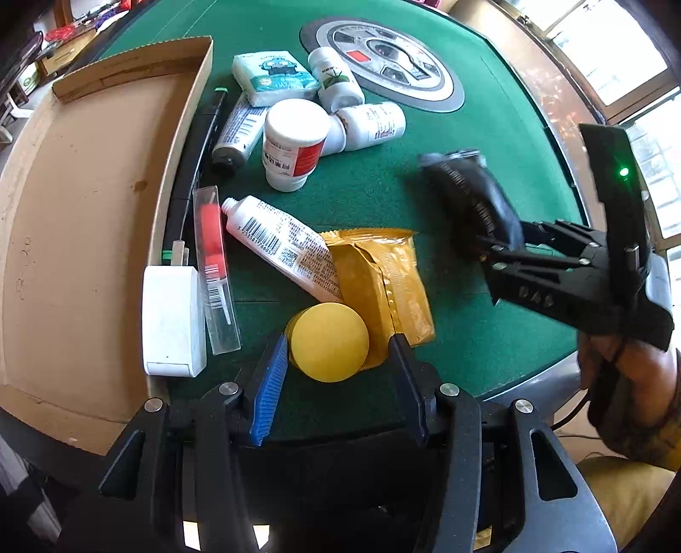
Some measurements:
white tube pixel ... (280, 242)
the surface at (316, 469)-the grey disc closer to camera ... the surface at (316, 469)
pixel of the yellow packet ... (383, 280)
